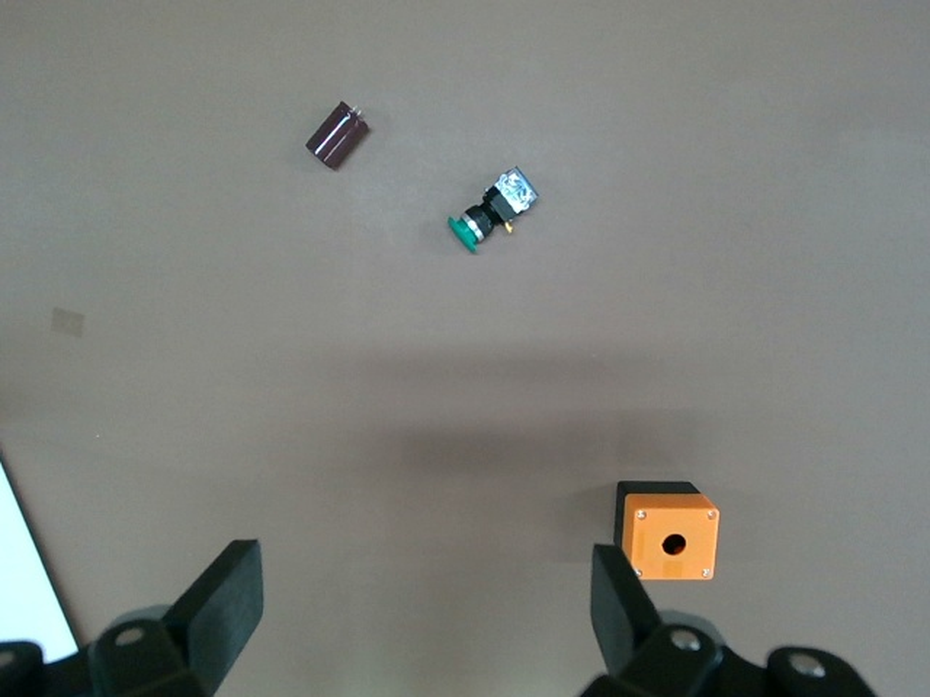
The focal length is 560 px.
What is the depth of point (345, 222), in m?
0.523
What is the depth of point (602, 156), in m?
0.510
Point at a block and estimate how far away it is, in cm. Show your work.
Pixel: (666, 523)
Edges: (615, 530), (716, 532)
Apparent size = √((716 - 615)² + (532 - 530)²) = 101 px
Physical size ≈ 9.2 cm
Distance = focal length × physical size / apparent size = 560 × 9.2 / 101 = 51.0 cm
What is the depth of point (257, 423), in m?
0.559
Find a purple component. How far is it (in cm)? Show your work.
Pixel: (343, 127)
Edges: (318, 159), (358, 111)
Apparent size = √((358 - 318)² + (159 - 111)²) = 62 px
Physical size ≈ 5.4 cm
Distance = focal length × physical size / apparent size = 560 × 5.4 / 62 = 48.8 cm
